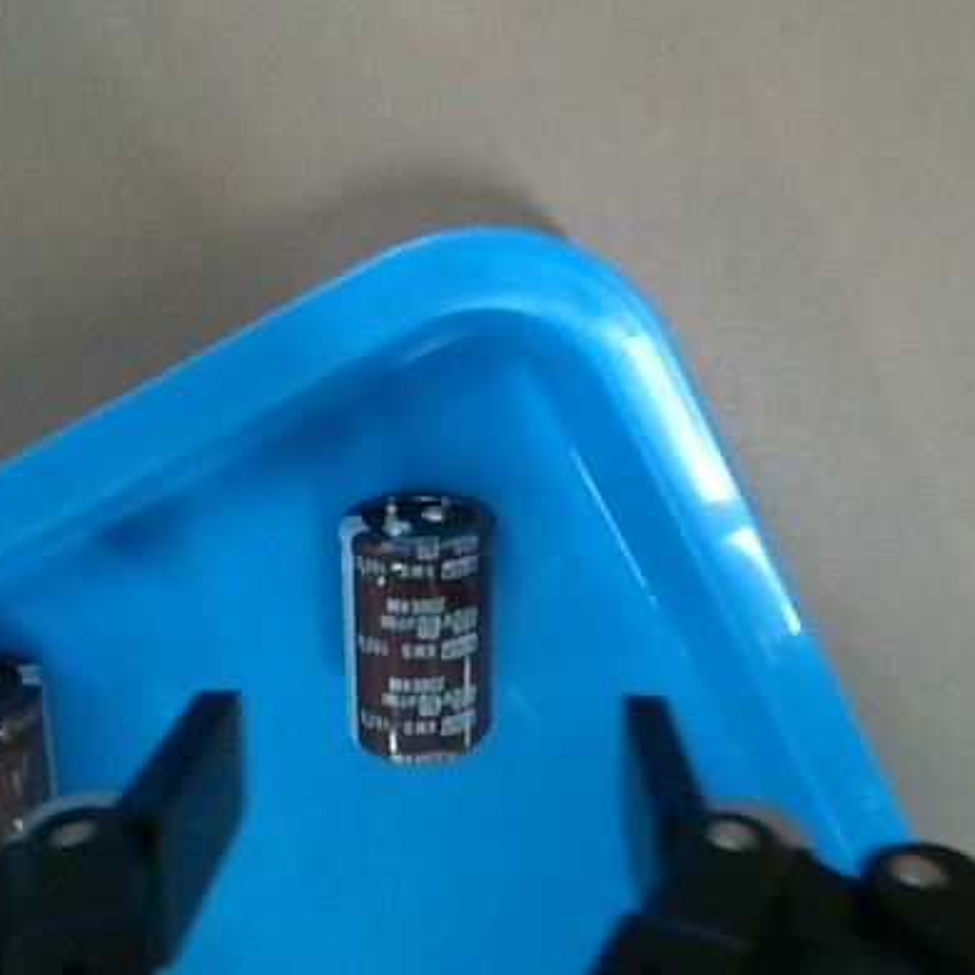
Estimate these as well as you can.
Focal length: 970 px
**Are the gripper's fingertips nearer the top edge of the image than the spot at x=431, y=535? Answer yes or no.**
No.

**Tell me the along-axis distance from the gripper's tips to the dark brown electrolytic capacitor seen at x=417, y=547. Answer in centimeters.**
0.5 centimeters along the approach axis.

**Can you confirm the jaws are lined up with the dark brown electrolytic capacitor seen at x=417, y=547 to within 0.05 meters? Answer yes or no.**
yes

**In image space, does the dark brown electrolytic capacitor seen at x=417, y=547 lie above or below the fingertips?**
In the image, the dark brown electrolytic capacitor seen at x=417, y=547 is above the fingertips.

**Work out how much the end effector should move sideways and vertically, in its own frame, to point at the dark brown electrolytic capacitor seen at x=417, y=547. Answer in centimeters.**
Move 0.2 centimeters left and 3.8 centimeters up.

